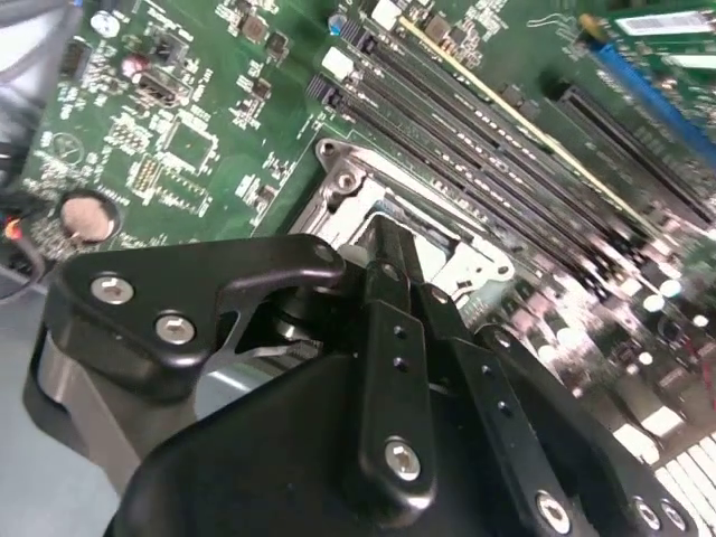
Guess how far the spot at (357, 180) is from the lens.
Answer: 178 millimeters.
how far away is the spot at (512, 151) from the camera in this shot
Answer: 176 millimeters.
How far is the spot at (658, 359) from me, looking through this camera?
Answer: 224 millimeters.
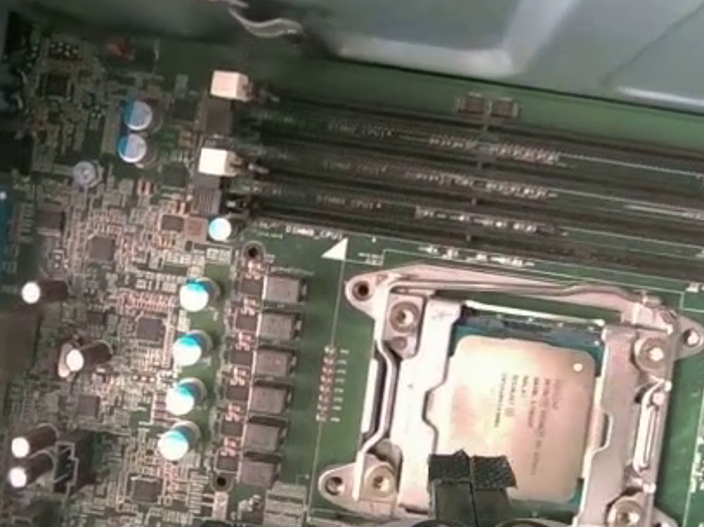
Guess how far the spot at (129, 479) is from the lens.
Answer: 212 millimeters.
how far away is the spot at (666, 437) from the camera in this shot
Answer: 194 millimeters.
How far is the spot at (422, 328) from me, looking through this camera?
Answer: 193 millimeters.
